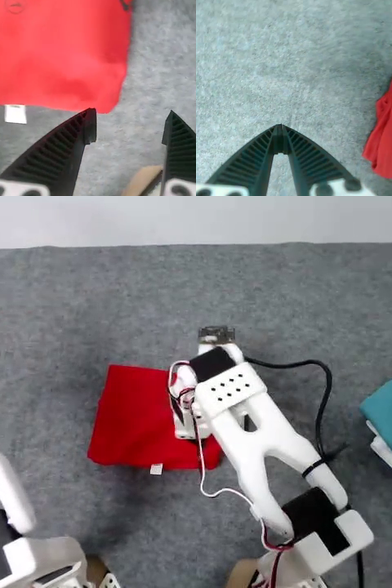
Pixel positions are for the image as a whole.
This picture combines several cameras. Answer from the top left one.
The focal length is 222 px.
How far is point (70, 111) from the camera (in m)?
0.198
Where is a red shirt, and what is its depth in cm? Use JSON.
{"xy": [37, 35], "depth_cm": 16.4}
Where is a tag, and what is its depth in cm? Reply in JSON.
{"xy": [14, 113], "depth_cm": 19.9}
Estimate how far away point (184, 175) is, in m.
0.084
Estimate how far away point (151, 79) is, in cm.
18.4
